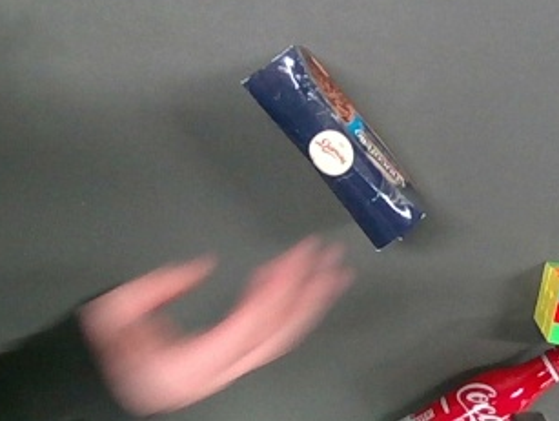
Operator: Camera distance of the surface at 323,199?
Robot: 58.9 cm
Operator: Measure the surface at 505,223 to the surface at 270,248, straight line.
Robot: 19.9 cm
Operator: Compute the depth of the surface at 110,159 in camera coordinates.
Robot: 59.2 cm
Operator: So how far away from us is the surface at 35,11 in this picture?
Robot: 56.7 cm
